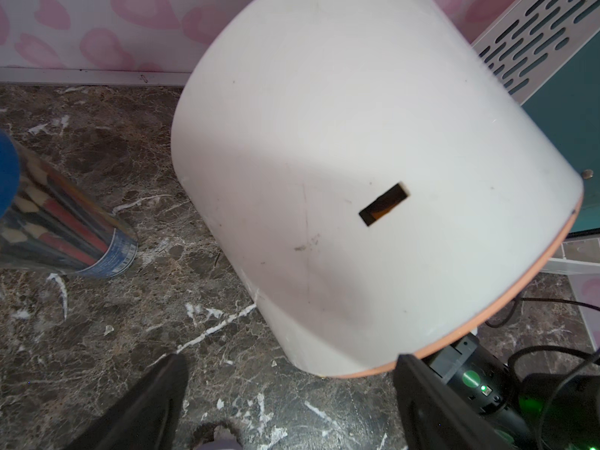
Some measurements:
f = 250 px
Who's farther from the camera here, the pencil tube at <55, 234> or the spot at pixel <245, 331>?
The spot at pixel <245, 331> lies farther out.
Which has the lower depth value, the spot at pixel <299, 124> or the spot at pixel <516, 57>?
Pretty sure it's the spot at pixel <299, 124>.
How far apart are the spot at pixel <487, 239> and the pencil tube at <55, 234> in real space, point to point?
roughly 23.8 centimeters
How much distance separates the camera from the spot at pixel <354, 261>?
Maybe 12.1 centimeters.
Checking: how far is the spot at pixel <245, 331> from the spot at pixel <354, 261>?
It's about 23.5 centimeters.
